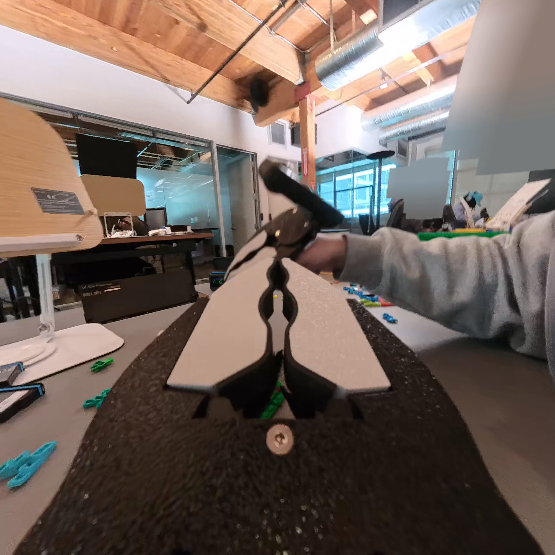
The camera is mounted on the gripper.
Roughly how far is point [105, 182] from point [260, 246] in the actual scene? 1.56m.
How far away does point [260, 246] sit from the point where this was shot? 0.33m.
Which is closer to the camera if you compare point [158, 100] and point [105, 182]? Point [105, 182].
